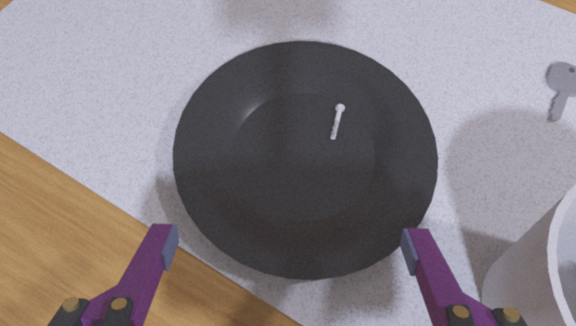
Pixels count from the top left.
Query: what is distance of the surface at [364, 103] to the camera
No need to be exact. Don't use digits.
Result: Two hundred fifty-four millimetres
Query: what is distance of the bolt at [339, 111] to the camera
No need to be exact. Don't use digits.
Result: Two hundred fifty-two millimetres
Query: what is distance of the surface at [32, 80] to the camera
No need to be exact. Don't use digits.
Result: Two hundred sixty-six millimetres
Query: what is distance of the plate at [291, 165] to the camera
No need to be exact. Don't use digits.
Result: Two hundred forty millimetres
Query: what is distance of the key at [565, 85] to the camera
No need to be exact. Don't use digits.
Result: Two hundred sixty-eight millimetres
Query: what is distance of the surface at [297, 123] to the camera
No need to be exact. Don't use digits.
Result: Two hundred fifty-two millimetres
